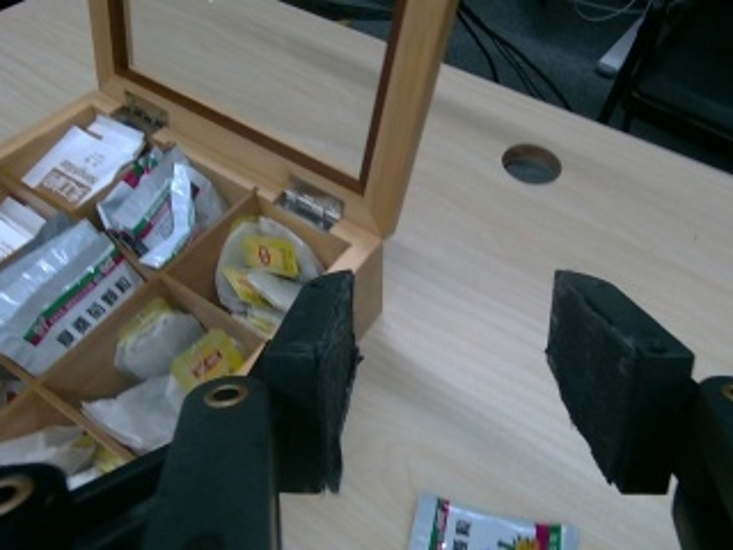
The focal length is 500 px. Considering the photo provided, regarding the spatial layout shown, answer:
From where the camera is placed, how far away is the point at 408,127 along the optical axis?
0.232 meters

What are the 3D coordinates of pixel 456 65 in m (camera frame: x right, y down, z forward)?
(0.287, -0.660, 1.545)

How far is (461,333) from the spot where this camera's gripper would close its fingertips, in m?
0.211

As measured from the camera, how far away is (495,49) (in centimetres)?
159.6

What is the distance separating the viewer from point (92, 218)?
0.289m

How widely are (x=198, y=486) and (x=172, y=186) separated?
0.251m

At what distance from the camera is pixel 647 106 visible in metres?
0.833

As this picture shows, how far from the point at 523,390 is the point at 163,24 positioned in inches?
13.53

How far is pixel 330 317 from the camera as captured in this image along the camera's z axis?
0.273 ft

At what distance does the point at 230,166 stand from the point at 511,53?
1.544m

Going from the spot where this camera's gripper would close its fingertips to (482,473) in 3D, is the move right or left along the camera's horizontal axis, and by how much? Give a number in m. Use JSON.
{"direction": "right", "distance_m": 0.045}

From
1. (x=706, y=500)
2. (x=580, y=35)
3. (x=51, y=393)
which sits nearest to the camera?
(x=706, y=500)

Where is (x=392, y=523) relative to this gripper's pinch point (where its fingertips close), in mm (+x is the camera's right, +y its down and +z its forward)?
(-5, 121, 142)

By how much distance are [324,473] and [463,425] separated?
22.1 centimetres

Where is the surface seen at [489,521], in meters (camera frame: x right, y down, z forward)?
(0.063, 0.126, 0.249)

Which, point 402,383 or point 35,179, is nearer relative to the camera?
point 402,383

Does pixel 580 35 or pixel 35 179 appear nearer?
pixel 35 179

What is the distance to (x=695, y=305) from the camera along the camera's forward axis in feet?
1.055

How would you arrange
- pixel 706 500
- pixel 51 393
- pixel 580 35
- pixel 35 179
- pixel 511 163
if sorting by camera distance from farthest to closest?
pixel 580 35
pixel 511 163
pixel 35 179
pixel 51 393
pixel 706 500

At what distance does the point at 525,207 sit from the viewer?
0.377m

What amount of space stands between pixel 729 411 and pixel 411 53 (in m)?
0.196

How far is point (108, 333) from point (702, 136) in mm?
926

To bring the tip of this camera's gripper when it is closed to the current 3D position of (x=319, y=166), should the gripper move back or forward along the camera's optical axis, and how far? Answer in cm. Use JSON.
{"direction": "forward", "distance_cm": 16.5}

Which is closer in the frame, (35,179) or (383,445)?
(383,445)

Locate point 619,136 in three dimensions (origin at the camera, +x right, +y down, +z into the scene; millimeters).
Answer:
(226, -124, 424)

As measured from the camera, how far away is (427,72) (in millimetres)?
216

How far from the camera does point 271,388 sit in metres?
0.073
